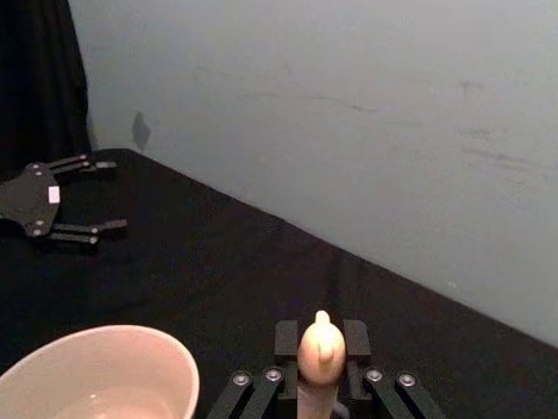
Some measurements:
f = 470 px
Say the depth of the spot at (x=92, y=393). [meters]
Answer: 0.348 m.
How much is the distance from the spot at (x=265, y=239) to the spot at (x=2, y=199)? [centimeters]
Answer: 29.3 cm.
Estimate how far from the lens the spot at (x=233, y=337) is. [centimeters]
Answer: 43.9 cm.
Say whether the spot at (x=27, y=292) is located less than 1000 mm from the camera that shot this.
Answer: Yes.
